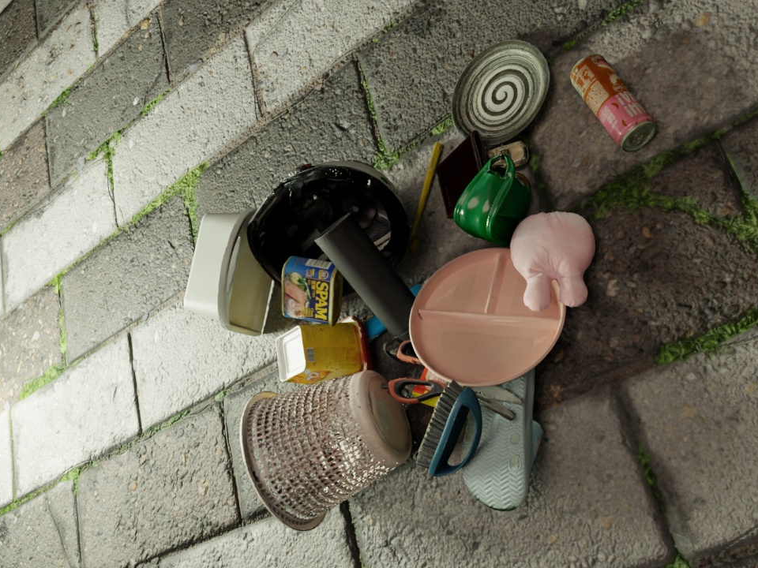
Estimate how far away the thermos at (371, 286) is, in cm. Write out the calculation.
Edges: (324, 230), (408, 339)
True size parallel to the image plane: about 20.8 cm
Size in the image = sqrt((408 - 324)^2 + (339 - 230)^2) = 138 px
Focal length: about 720 px
Distance from the camera = focal length * true size / size in the image = 720 * 20.8 / 138 = 108.5 cm
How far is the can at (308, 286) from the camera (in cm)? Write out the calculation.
Edges: (312, 259), (312, 322)
True size parallel to the image plane: about 10.0 cm
Size in the image = 322 - 259 = 63 px
Distance from the camera = focal length * true size / size in the image = 720 * 10.0 / 63 = 114.3 cm
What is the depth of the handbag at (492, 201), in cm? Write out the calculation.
Edges: (509, 156), (464, 231)
True size parallel to the image plane: about 12.9 cm
Size in the image = sqrt((509 - 464)^2 + (231 - 156)^2) = 87 px
Distance from the camera = focal length * true size / size in the image = 720 * 12.9 / 87 = 106.8 cm
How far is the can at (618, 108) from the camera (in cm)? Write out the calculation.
Edges: (579, 60), (645, 145)
True size parallel to the image plane: about 15.2 cm
Size in the image = sqrt((645 - 579)^2 + (145 - 60)^2) = 108 px
Distance from the camera = focal length * true size / size in the image = 720 * 15.2 / 108 = 101.3 cm
